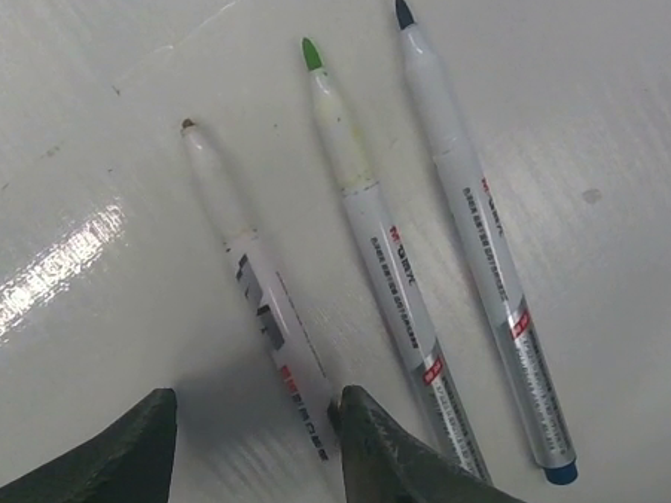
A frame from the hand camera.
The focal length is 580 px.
- For a person standing where the camera is and facing the same way, which hand, right or left, is nearer to the blue cap at <558, 475>?
- right
- In the camera image, if the gripper moves a little to the right, is it moving toward or away from the blue cap at <558, 475>?
- toward
